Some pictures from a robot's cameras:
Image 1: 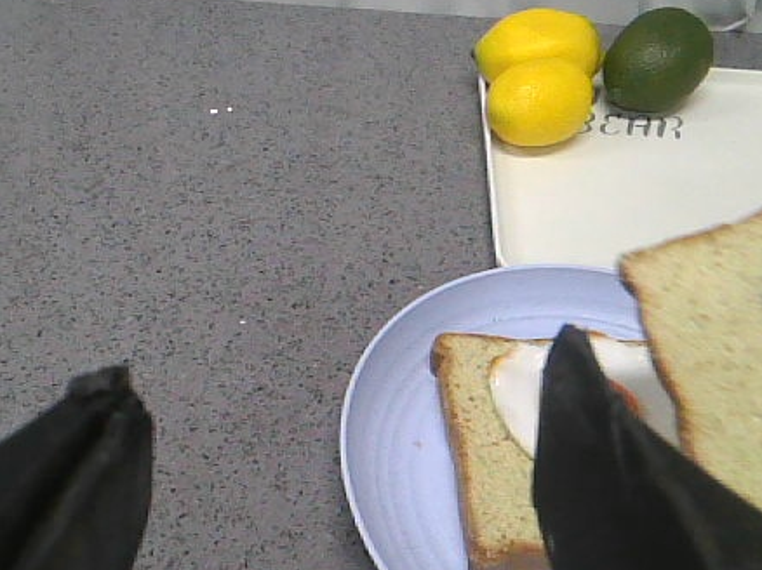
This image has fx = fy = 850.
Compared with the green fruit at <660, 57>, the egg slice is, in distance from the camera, closer.
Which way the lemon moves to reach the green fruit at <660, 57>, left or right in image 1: right.
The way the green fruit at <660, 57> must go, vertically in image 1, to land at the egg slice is down.
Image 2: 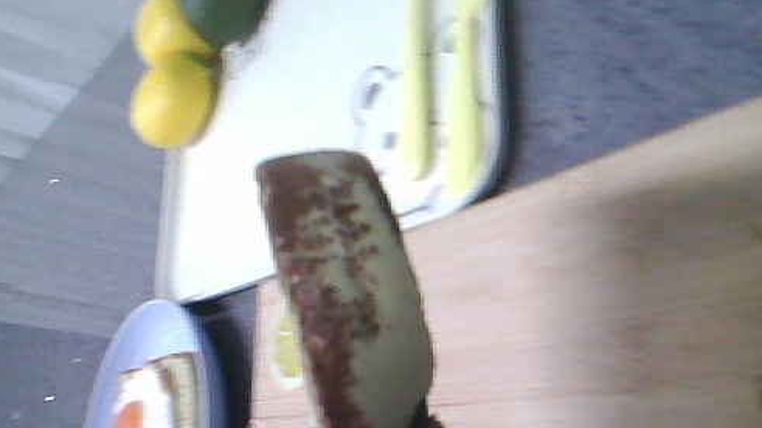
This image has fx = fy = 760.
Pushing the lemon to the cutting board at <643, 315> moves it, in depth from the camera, closer
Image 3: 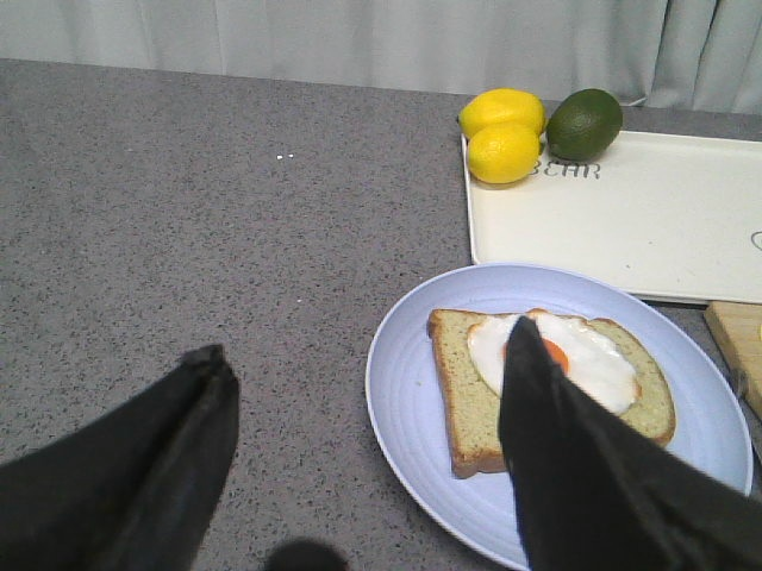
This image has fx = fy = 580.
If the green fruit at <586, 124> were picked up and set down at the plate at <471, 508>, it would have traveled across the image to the left.
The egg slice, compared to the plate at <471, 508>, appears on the right side in the image.
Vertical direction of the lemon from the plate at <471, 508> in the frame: up
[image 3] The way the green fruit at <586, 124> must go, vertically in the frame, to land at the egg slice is down.
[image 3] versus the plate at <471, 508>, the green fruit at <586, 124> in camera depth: farther
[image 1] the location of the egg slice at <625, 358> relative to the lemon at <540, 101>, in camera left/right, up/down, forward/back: 0.2 inches to the right, 5.6 inches down and 6.0 inches back
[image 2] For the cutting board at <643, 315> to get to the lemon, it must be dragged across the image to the left.
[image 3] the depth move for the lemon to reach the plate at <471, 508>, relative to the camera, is closer
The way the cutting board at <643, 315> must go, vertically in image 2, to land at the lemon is up.
